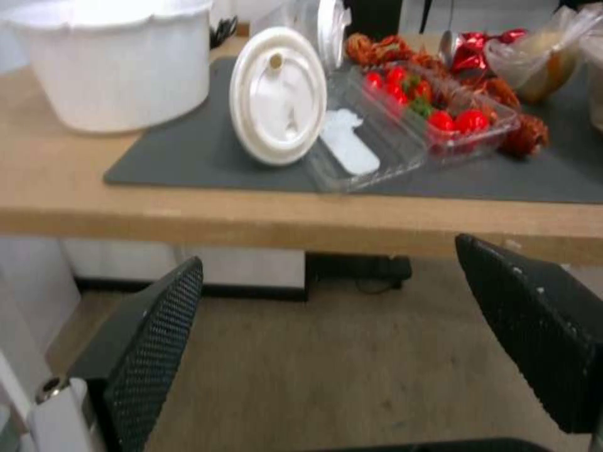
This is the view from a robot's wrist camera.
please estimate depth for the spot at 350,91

38.3 cm

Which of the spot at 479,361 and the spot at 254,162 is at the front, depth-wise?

the spot at 254,162

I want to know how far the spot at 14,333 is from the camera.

50.9 cm

